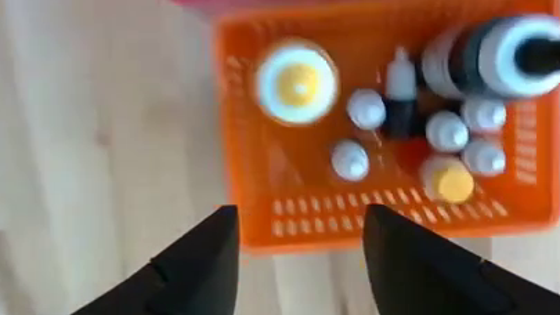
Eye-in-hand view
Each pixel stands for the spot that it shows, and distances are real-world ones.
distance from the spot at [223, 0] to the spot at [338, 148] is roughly 104mm
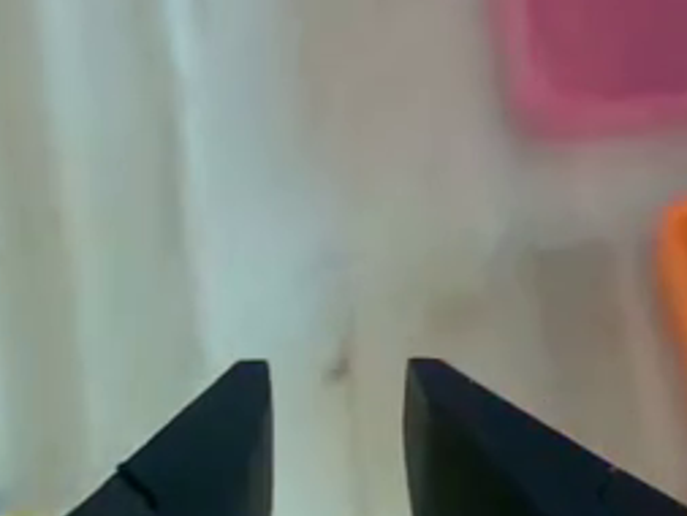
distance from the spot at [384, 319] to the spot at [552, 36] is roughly 108mm
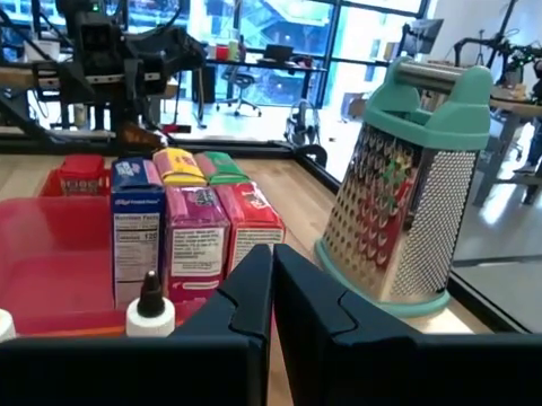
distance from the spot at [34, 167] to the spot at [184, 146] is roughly 282mm
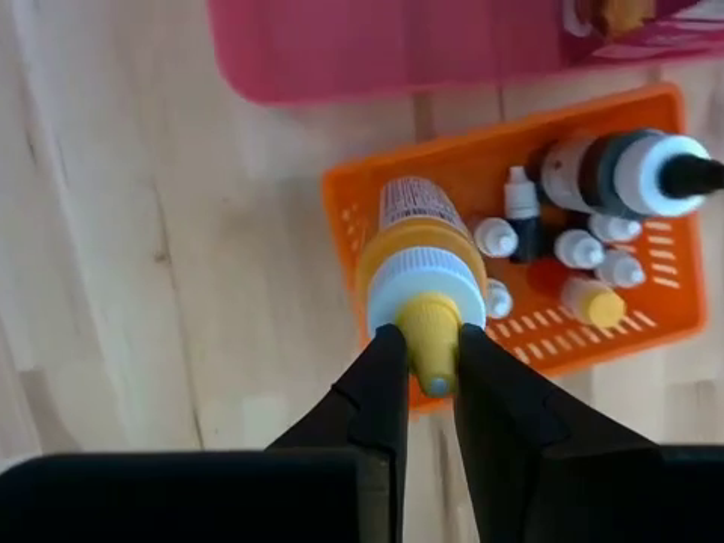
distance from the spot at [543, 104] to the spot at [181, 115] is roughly 180mm
